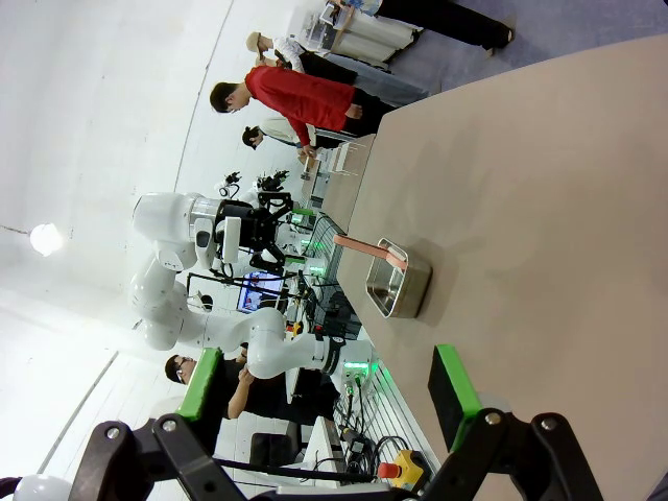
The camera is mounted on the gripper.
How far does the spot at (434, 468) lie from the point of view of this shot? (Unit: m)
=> Roughly 0.71 m.
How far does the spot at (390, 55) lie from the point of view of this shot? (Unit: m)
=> Roughly 4.54 m.
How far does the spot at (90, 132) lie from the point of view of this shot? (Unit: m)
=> Roughly 3.71 m.
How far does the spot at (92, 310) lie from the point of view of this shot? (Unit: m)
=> Roughly 3.95 m.
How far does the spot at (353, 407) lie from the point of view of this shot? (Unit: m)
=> Roughly 1.23 m.
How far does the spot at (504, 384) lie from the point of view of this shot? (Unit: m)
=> Roughly 0.41 m.
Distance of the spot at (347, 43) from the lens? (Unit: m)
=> Depth: 4.15 m.
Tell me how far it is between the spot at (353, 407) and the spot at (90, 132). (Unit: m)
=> It's about 4.40 m.
